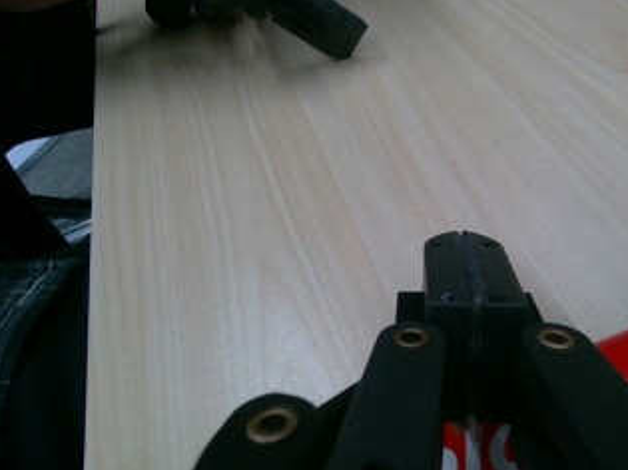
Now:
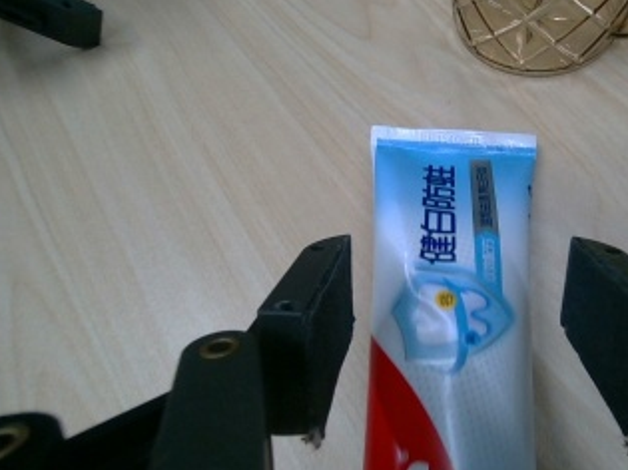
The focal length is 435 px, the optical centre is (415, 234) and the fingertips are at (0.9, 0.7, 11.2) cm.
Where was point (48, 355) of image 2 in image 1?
[292, 343]
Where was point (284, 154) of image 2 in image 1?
[541, 179]
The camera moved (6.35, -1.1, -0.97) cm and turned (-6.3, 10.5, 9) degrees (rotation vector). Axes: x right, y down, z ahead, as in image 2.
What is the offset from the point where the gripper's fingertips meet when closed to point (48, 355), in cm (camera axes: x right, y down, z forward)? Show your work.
Match in image 1: (292, 343)
Lens distortion: small
Corrected for the turn = (292, 343) rotated by (6.3, -10.5, -9) degrees = (221, 324)
Disparity in x = 221 − 48 = 173 px
Pixels from centre = 221 − 415 = -194 px
Depth = (focal length × move right − pixels from centre × move ahead) ÷ disparity = (435 × 6.35 − (-194) × (-0.97)) ÷ 173 = (2762.25 − 188.18) ÷ 173 = 2574.07 ÷ 173 = 14.9 cm
Right of the camera = (x − centre x) × depth ÷ focal length = (48 − 415) × 14.9 ÷ 435 = -12.6 cm
Down from the camera = (y − centre y) × depth ÷ focal length = (355 − 234) × 14.9 ÷ 435 = 4.1 cm
Offset = (right, down, depth) − fingertips = (-12.6, 4.1, 14.9) − (0.9, 0.7, 11.2) = (-13.5, 3.4, 3.7) cm
If I closed now, would that point be between the fingertips? no
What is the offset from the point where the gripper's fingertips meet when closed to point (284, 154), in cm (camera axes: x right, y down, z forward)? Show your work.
Match in image 1: (541, 179)
Lens distortion: small
Corrected for the turn = (541, 179) rotated by (6.3, -10.5, -9) degrees = (446, 119)
Disparity in x = 446 − 284 = 162 px
Pixels from centre = 446 − 415 = 31 px
Depth = (focal length × move right − pixels from centre × move ahead) ÷ disparity = (435 × 6.35 − 31 × (-0.97)) ÷ 162 = (2762.25 − (-30.07)) ÷ 162 = 2792.32 ÷ 162 = 17.2 cm
Right of the camera = (x − centre x) × depth ÷ focal length = (284 − 415) × 17.2 ÷ 435 = -5.2 cm
Down from the camera = (y − centre y) × depth ÷ focal length = (154 − 234) × 17.2 ÷ 435 = -3.2 cm
Offset = (right, down, depth) − fingertips = (-5.2, -3.2, 17.2) − (0.9, 0.7, 11.2) = (-6.1, -3.9, 6.0) cm
If I closed now, would that point be between the fingertips? no
